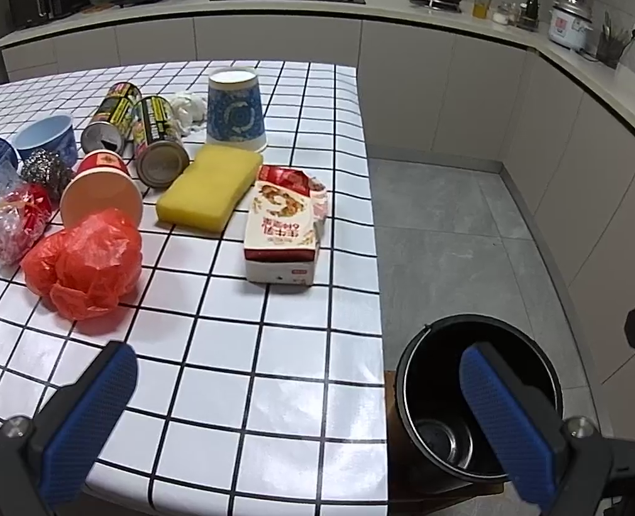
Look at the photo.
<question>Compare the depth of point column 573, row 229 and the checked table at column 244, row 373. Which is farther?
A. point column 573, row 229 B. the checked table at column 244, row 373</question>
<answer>A.</answer>
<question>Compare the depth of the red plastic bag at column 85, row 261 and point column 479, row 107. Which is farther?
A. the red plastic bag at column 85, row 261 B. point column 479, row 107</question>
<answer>B.</answer>
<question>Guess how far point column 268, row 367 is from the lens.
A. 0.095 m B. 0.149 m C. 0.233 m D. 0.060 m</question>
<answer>C.</answer>
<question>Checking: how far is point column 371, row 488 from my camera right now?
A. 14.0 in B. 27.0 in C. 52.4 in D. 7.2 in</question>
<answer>D.</answer>
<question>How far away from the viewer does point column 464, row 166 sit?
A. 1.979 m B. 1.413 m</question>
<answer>A.</answer>
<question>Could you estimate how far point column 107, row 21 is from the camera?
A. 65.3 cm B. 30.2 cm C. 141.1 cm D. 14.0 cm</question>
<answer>C.</answer>
